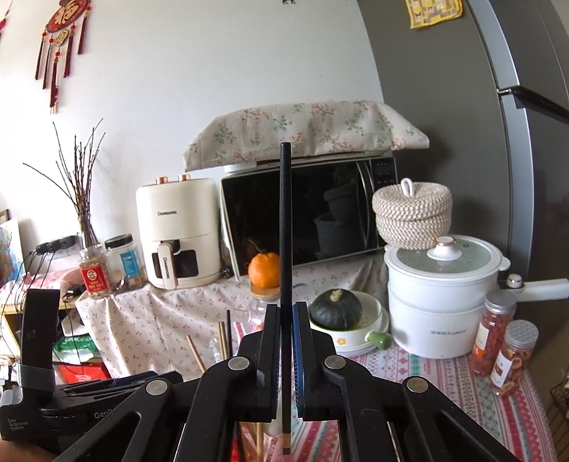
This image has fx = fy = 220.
Query: Is point (303, 205) nearer the camera than point (464, 356) is?
1) Yes
2) No
Result: 2
Query: What's the camera depth reading for point (141, 323)?
1) 37.3 centimetres
2) 65.5 centimetres
3) 21.3 centimetres
Result: 2
Query: Estimate how far from the lens point (74, 345) is.
1) 100.8 centimetres
2) 61.3 centimetres
Result: 2
Query: Say which is more distant from the camera: point (225, 386) or point (227, 275).
1) point (225, 386)
2) point (227, 275)
Result: 2
Query: Find the distance between point (115, 130) and the camera.
1) 45.4 centimetres
2) 78.5 centimetres
Result: 2
Query: Next, the distance between point (303, 205) and point (74, 345).
1) 46.1 centimetres
2) 164.4 centimetres
3) 87.1 centimetres
4) 24.4 centimetres
Result: 3
